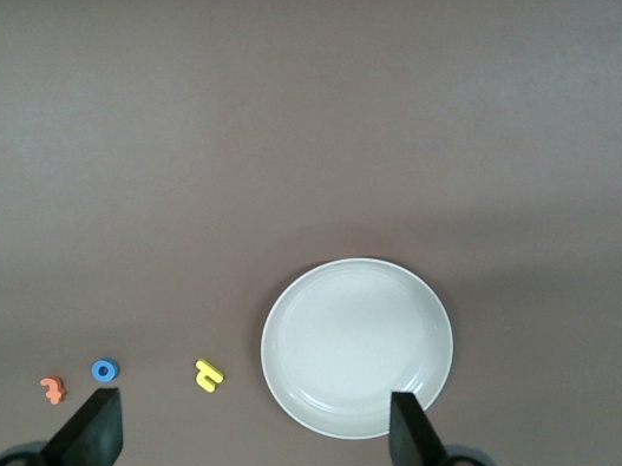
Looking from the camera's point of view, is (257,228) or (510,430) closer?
(257,228)

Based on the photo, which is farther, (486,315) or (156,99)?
(486,315)

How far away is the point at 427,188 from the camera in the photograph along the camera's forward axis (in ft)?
1.550

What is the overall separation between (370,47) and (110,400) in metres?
0.407

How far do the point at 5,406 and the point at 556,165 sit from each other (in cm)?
64.6

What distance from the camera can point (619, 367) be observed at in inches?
20.13

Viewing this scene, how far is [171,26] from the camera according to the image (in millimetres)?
437

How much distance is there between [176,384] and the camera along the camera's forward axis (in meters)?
0.492

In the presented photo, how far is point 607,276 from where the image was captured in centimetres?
49.5

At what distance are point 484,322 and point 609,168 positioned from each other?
20.3cm

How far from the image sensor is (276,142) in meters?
0.458

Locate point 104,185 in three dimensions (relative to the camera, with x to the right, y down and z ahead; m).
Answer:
(-0.211, -0.048, 0.457)

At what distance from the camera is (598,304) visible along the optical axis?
0.500m

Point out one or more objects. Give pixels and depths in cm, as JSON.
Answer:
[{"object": "plate", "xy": [358, 347], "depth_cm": 49.2}]

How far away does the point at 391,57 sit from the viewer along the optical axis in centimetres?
45.1

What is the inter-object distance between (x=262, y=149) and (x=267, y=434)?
0.314 metres

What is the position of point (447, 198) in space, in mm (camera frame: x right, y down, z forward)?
(140, -35, 475)

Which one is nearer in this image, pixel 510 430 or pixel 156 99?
pixel 156 99
